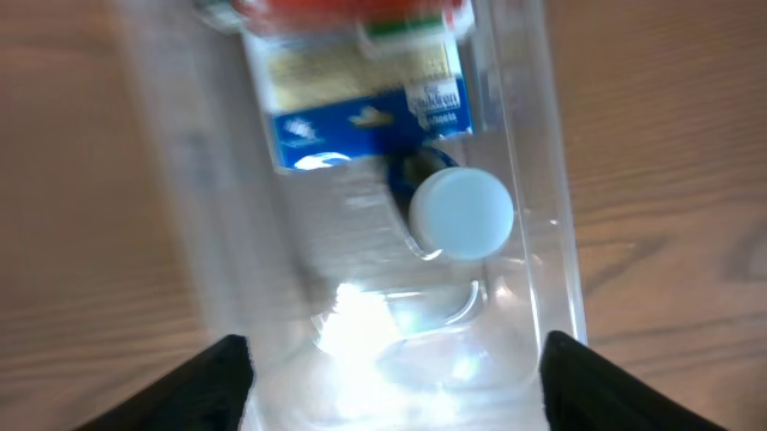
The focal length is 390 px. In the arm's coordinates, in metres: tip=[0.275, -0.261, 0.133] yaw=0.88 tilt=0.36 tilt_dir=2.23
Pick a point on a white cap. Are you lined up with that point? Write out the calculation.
White cap: at (461, 207)
Going straight down, the gripper lands at: (366, 247)
Error right in the picture ≈ 0.026 m
Error up in the picture ≈ 0.034 m
Picture right, in the arm's axes = (cos(yaw), sin(yaw)) = (cos(0.88), sin(0.88)) = (0.637, 0.771)
Picture up, in the arm's axes = (-sin(yaw), cos(yaw)) = (-0.771, 0.637)
Move = error right × picture right + error up × picture up = 0.026 × (0.637, 0.771) + 0.034 × (-0.771, 0.637) = (-0.010, 0.042) m
Goal = tip + move = (0.275, -0.261) + (-0.010, 0.042) = (0.265, -0.219) m
Distance to move = √((-0.010)² + 0.042²) = 0.043 m
Lined up (within 0.02 m)? 0.043 ≥ 0.02, so no
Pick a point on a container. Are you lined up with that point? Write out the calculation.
Container: at (396, 335)
Going straight down, the gripper lands at: (366, 247)
Error right in the picture ≈ 0.019 m
Error up in the picture ≈ -0.057 m
Picture right, in the arm's axes = (cos(yaw), sin(yaw)) = (cos(0.88), sin(0.88)) = (0.637, 0.771)
Picture up, in the arm's axes = (-sin(yaw), cos(yaw)) = (-0.771, 0.637)
Move = error right × picture right + error up × picture up = 0.019 × (0.637, 0.771) + (-0.057) × (-0.771, 0.637) = (0.056, -0.022) m
Goal = tip + move = (0.275, -0.261) + (0.056, -0.022) = (0.331, -0.283) m
Distance to move = √(0.056² + (-0.022)²) = 0.060 m
Lined up (within 0.02 m)? 0.060 ≥ 0.02, so no
